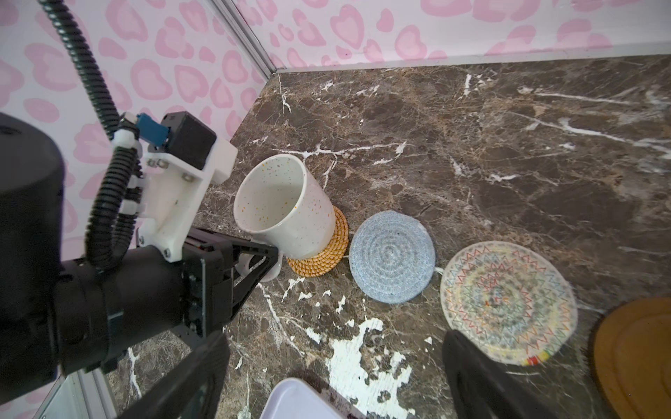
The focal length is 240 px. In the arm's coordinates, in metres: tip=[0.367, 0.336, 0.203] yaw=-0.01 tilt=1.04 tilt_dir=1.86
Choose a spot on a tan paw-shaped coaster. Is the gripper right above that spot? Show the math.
Tan paw-shaped coaster: pixel (313, 266)
Where the gripper would land: (412, 346)
Offset right in the picture ≈ -0.118 m
Offset up in the picture ≈ 0.092 m
Picture right, in the arm's axes = (cos(yaw), sin(yaw)) = (cos(-0.01), sin(-0.01)) = (1.000, -0.010)
Picture up, in the arm's axes = (-sin(yaw), cos(yaw)) = (0.010, 1.000)
Move = offset right × picture right + offset up × picture up = -0.118 × (1.000, -0.010) + 0.092 × (0.010, 1.000) = (-0.117, 0.093) m
Goal = tip + move = (0.367, 0.336) + (-0.117, 0.093) = (0.250, 0.429) m
Length of the move = √((-0.117)² + 0.093²) = 0.149 m
Lined up (within 0.02 m)? 0.149 ≥ 0.02, so no
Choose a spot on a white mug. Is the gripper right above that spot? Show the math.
White mug: pixel (301, 234)
Where the gripper would land: (412, 346)
Offset right in the picture ≈ -0.078 m
Offset up in the picture ≈ 0.094 m
Picture right, in the arm's axes = (cos(yaw), sin(yaw)) = (cos(-0.01), sin(-0.01)) = (1.000, -0.010)
Picture up, in the arm's axes = (-sin(yaw), cos(yaw)) = (0.010, 1.000)
Move = offset right × picture right + offset up × picture up = -0.078 × (1.000, -0.010) + 0.094 × (0.010, 1.000) = (-0.077, 0.095) m
Goal = tip + move = (0.367, 0.336) + (-0.077, 0.095) = (0.290, 0.431) m
Length of the move = √((-0.077)² + 0.095²) = 0.122 m
Lined up (within 0.02 m)? 0.122 ≥ 0.02, so no
